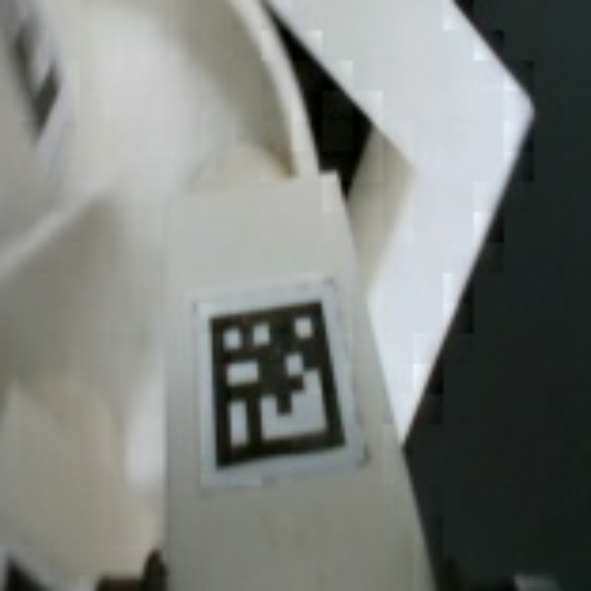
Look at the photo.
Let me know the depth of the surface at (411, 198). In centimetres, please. 13.5
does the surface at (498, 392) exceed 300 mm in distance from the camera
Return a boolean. false
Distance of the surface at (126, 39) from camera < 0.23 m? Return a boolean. true
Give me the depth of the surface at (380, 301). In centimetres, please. 13.8
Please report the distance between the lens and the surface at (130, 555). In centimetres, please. 13.0
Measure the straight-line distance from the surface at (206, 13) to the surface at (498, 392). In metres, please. 0.110
